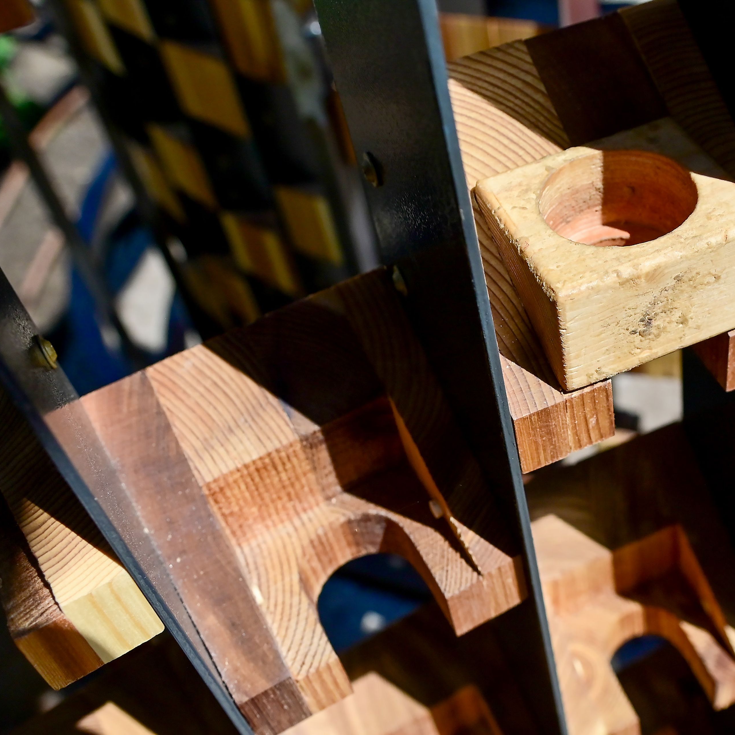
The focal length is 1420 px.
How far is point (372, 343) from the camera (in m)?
0.55
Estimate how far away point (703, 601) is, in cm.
68.1
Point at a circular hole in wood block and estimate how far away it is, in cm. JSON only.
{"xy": [618, 197], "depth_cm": 54.3}
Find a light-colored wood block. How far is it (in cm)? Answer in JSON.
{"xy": [627, 254], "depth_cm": 48.2}
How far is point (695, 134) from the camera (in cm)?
53.6
